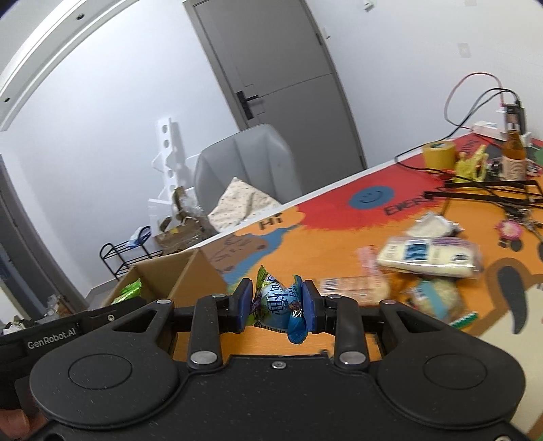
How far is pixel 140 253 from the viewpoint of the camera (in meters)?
2.170

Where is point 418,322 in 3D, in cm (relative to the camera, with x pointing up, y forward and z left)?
(-3.5, 7.5, -4.9)

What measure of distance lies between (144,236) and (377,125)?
6.332 ft

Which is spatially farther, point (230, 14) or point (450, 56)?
point (230, 14)

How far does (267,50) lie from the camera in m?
1.612

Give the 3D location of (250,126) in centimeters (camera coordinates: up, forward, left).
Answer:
(75.6, 186.0, 21.9)

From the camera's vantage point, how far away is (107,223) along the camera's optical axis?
202.0 cm

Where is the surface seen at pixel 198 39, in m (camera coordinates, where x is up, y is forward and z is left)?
(1.419, 1.507, 0.620)

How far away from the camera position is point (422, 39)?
68.4 cm

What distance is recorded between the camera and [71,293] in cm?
209.2

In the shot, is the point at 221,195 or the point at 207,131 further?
the point at 207,131

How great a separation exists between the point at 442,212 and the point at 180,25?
2142 millimetres

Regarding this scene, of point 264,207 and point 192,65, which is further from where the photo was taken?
point 192,65

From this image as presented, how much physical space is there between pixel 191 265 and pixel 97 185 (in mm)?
2220

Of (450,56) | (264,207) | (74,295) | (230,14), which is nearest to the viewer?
(450,56)

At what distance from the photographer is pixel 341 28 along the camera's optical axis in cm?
123.4

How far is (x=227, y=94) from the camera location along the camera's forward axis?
173.2cm

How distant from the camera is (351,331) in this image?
0.071 m

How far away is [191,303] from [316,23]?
2.117m

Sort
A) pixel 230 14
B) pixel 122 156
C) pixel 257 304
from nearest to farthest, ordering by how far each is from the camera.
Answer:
pixel 257 304 → pixel 230 14 → pixel 122 156

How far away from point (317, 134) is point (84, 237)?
2.456 m

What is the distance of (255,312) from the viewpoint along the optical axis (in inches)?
5.05

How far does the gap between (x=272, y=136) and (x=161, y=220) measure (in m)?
1.222
